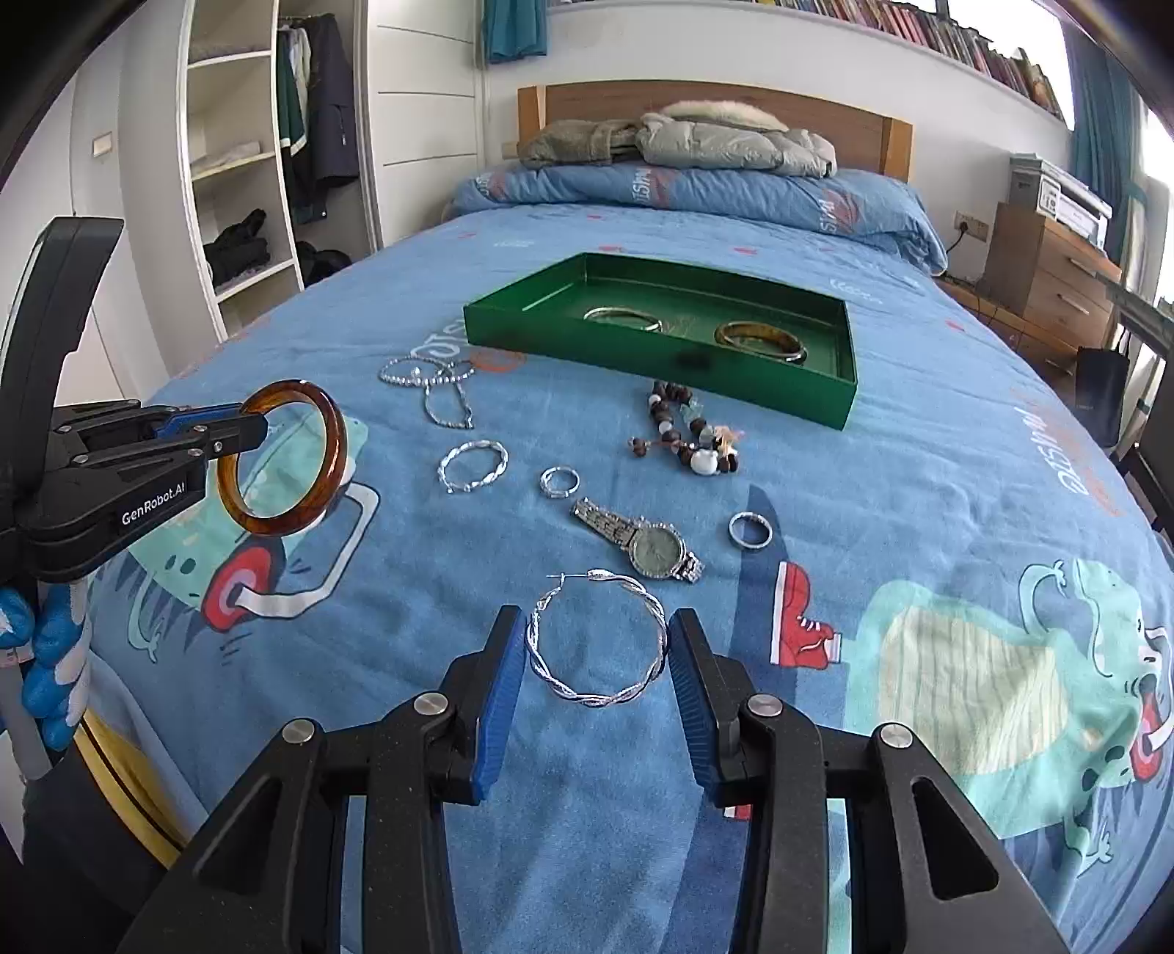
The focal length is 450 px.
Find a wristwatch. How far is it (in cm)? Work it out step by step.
Pixel: (658, 551)
Edge pixels: (594, 530), (703, 564)
Size in the image = √((703 − 594)² + (564 − 530)²) = 114 px
Actual size ≈ 5.1 cm
Distance from the camera = focal length × actual size / size in the image = 450 × 5.1 / 114 = 20.1 cm
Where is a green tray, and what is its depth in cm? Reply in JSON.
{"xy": [536, 316], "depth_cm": 30.7}
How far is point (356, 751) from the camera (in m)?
0.063
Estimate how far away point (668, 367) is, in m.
0.288
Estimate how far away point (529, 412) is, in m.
0.272
